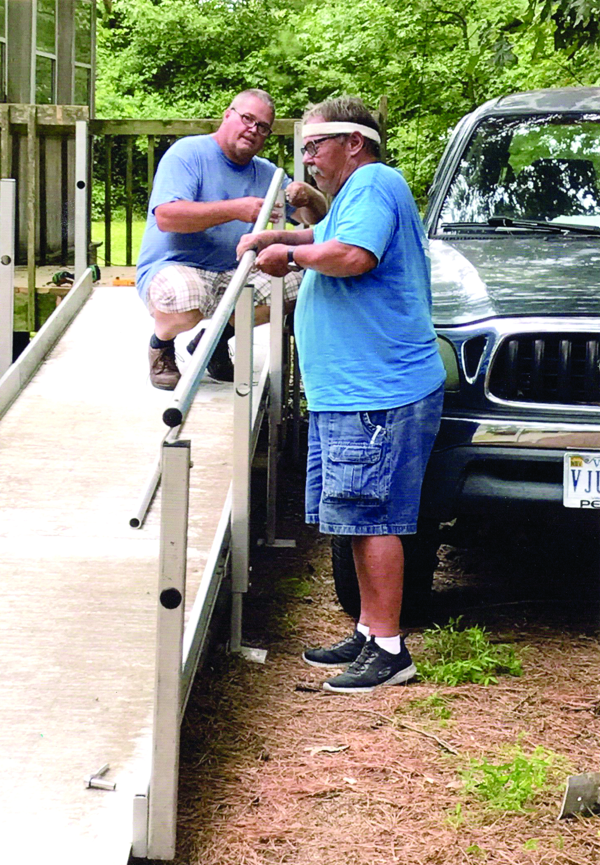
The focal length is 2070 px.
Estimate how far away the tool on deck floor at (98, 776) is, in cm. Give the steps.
Opposite edges: (84, 783), (115, 783)
Real size ~ 7.7 cm
Size in the image = 115 - 84 = 31 px
Distance from the camera = focal length * real size / size in the image = 2070 * 7.7 / 31 = 514.2 cm
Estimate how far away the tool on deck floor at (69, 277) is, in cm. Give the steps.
Opposite edges: (52, 278), (100, 272)
Real size ~ 33.8 cm
Size in the image = sqrt((100 - 52)**2 + (278 - 272)**2) = 48 px
Distance from the camera = focal length * real size / size in the image = 2070 * 33.8 / 48 = 1457.6 cm
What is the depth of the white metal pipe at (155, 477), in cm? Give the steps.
Opposite edges: (175, 427), (134, 528)
Real size ~ 41.9 cm
Size in the image = sqrt((175 - 134)**2 + (528 - 427)**2) = 109 px
Distance from the camera = focal length * real size / size in the image = 2070 * 41.9 / 109 = 795.7 cm
